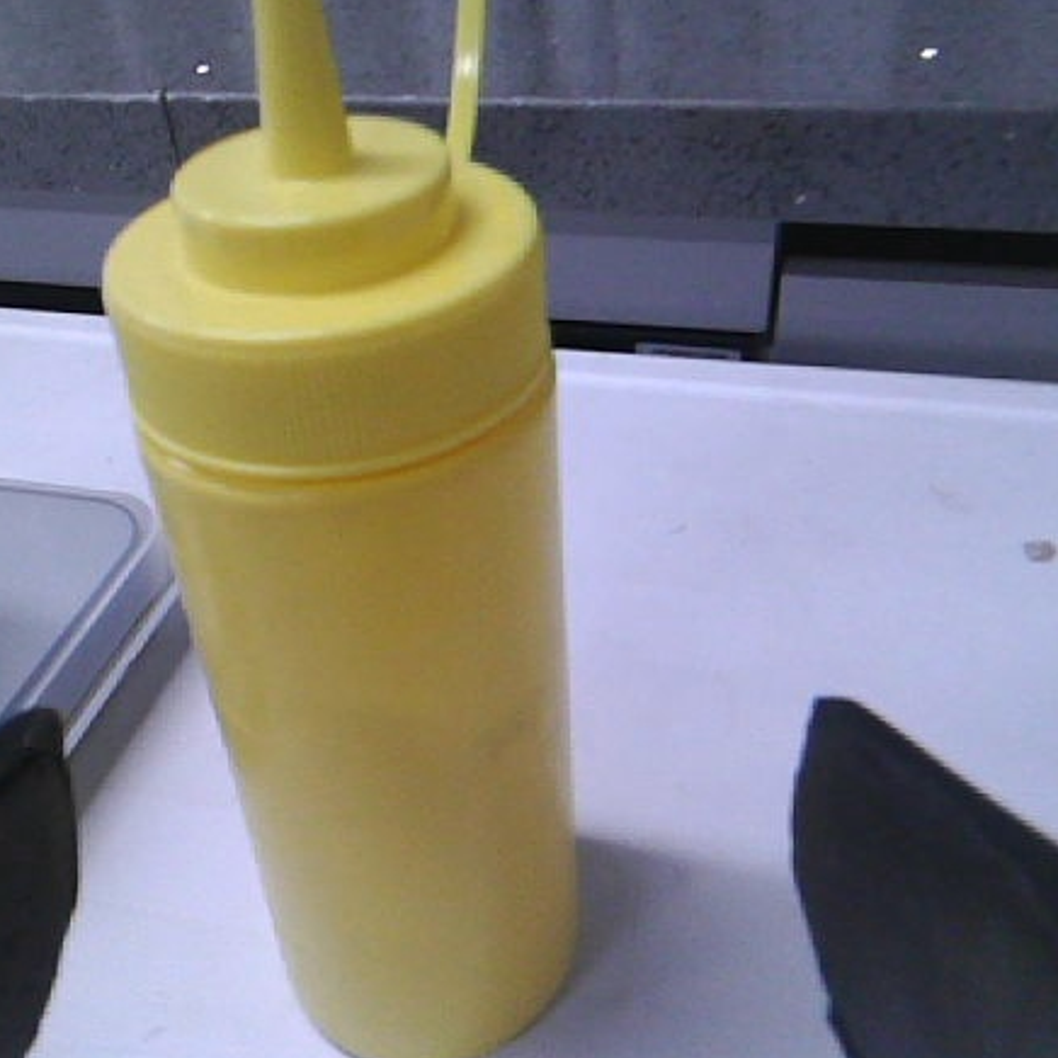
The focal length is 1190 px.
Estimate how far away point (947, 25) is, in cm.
41.9
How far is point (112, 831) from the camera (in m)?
0.288
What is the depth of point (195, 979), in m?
0.253
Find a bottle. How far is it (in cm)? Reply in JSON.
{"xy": [328, 302], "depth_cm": 14.9}
